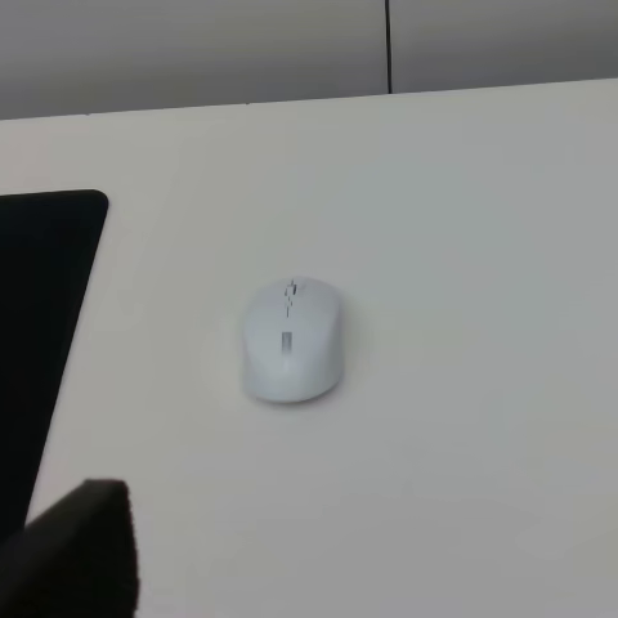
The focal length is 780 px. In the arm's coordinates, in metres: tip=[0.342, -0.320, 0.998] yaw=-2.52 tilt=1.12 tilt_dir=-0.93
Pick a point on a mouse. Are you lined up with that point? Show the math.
Mouse: pixel (291, 343)
Spot straight below the gripper: below the image
Offset right in the image ≈ -0.057 m
Offset up in the image ≈ 0.238 m
Image right, in the arm's axes = (cos(yaw), sin(yaw)) = (cos(-2.52), sin(-2.52)) = (-0.813, -0.582)
Image up, in the arm's axes = (-sin(yaw), cos(yaw)) = (0.582, -0.813)
Move = offset right · image right + offset up · image up = -0.057 · (-0.813, -0.582) + 0.238 · (0.582, -0.813) = (0.185, -0.160) m
Goal = tip + move = (0.342, -0.320) + (0.185, -0.160) = (0.527, -0.480) m
Distance to move = √(0.185² + (-0.160)²) = 0.245 m
Lined up (within 0.02 m)? 0.245 ≥ 0.02, so no
